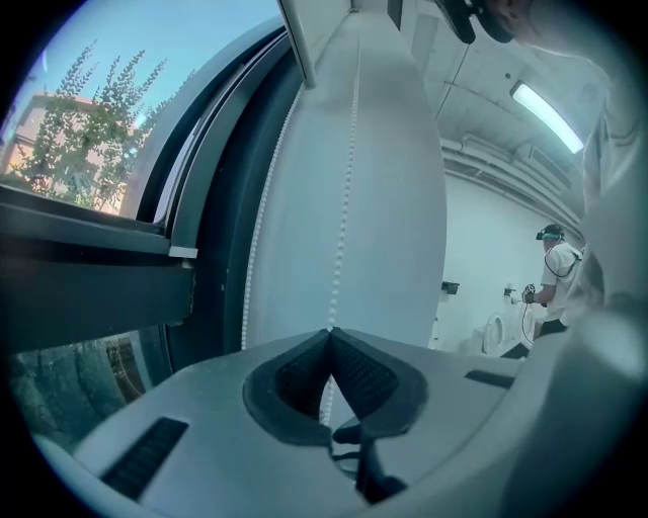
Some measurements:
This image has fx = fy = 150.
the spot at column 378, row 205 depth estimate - 153 mm.
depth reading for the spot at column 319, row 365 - 87 mm.
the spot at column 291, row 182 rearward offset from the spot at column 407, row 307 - 26 mm.
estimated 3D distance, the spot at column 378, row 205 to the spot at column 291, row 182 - 105 mm.
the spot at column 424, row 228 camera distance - 146 mm.
